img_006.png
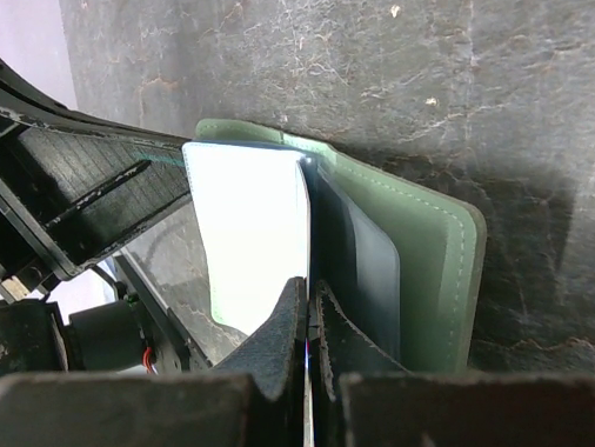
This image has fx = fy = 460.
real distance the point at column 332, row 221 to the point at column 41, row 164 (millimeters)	127
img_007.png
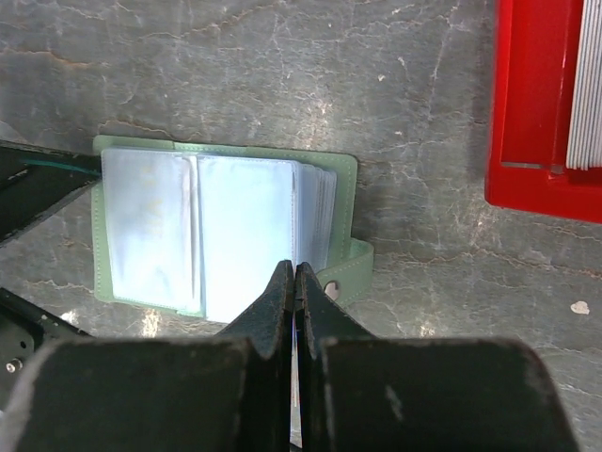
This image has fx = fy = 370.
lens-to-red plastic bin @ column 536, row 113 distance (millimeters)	118
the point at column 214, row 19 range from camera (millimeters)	185
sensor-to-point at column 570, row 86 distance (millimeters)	108
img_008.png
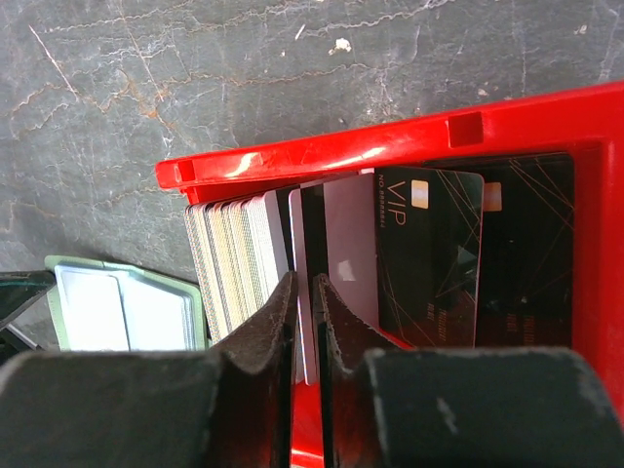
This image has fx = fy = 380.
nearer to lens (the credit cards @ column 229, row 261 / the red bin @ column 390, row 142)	red bin
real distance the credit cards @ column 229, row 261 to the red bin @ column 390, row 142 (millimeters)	84
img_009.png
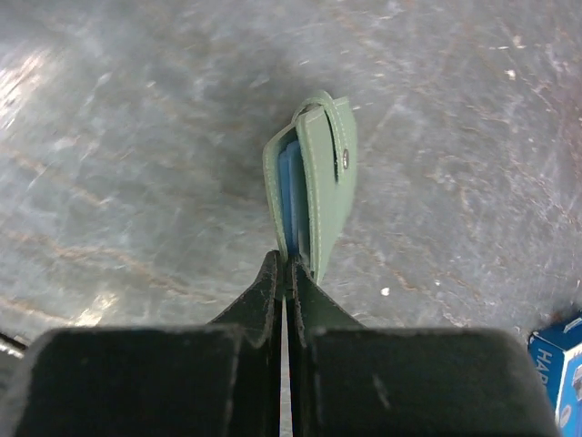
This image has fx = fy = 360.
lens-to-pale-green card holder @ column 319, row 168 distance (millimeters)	144
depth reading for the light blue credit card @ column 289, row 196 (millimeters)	138
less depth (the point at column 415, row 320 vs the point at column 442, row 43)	point at column 442, row 43
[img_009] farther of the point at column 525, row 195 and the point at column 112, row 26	point at column 525, row 195
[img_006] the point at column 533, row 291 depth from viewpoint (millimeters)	101
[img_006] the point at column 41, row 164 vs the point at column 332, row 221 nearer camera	point at column 332, row 221
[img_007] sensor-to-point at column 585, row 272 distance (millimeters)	159
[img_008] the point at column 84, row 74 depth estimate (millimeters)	263
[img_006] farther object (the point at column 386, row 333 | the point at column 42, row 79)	point at column 42, row 79
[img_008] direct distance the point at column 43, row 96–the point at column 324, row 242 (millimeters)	281
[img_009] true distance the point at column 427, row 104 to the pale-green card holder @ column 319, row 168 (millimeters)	154
